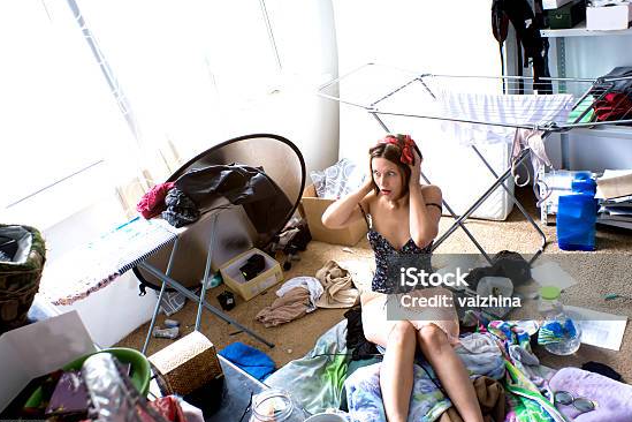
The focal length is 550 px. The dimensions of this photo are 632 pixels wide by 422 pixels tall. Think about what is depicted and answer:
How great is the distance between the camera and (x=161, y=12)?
97.9 inches

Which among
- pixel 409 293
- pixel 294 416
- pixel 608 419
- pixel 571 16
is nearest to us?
pixel 294 416

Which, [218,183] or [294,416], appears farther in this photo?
[218,183]

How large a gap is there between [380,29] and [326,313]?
5.35 feet

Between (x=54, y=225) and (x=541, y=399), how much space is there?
1971 millimetres

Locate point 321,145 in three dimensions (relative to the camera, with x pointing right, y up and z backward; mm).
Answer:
(38, 425, -3562)

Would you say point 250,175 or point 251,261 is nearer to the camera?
point 250,175

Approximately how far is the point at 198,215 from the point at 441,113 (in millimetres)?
1264

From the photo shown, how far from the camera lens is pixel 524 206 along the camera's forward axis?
302cm

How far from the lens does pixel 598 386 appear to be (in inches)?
70.8

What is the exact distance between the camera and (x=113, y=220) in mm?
2551

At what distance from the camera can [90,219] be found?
2460 mm

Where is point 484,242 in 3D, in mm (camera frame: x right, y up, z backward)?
(859, -162, -2778)

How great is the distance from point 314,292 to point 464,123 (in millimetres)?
1058

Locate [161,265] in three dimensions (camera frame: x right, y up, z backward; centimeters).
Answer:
(-64, -23, -227)

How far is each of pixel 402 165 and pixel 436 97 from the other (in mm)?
902

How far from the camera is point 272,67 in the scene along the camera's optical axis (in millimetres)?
3182

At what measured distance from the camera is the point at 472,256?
2699 mm

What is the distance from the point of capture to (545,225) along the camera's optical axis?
111 inches

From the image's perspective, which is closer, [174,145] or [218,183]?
[218,183]

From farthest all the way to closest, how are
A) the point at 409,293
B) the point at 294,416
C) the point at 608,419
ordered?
the point at 409,293 → the point at 608,419 → the point at 294,416

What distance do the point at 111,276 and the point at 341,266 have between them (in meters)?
1.34

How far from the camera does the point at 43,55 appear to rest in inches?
89.3
